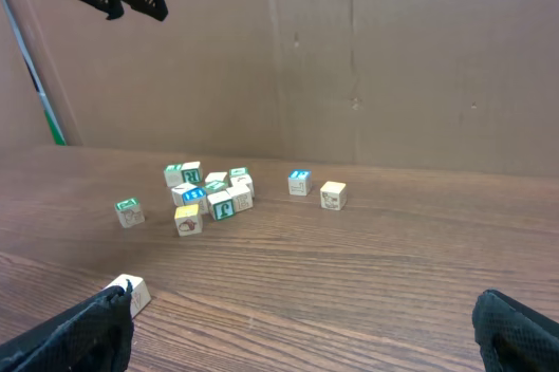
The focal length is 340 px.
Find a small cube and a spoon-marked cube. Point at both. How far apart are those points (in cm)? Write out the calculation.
Small cube: pixel (129, 211), depth ≈ 49.4 cm
Spoon-marked cube: pixel (188, 214), depth ≈ 46.3 cm
Offset across the image ≈ 9.7 cm
Depth offset = 49.4 - 46.3 = 3.1 cm
Straight-line distance = √(offset across the image² + depth offset²) = √(9.7² + 3.1²) = 10.2 cm
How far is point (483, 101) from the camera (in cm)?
53.0
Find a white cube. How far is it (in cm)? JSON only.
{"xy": [141, 297], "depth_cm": 34.9}
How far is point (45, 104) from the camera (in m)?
0.926
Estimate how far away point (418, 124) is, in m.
0.579
